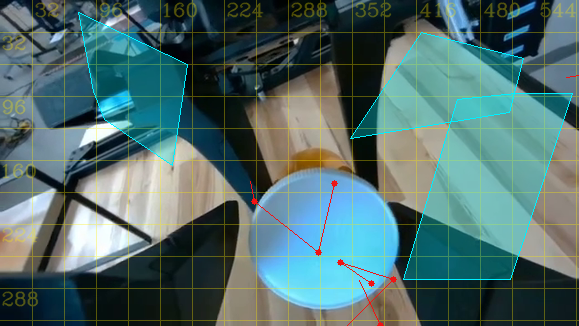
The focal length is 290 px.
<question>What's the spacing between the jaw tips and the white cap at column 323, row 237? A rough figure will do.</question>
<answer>2 centimeters.</answer>
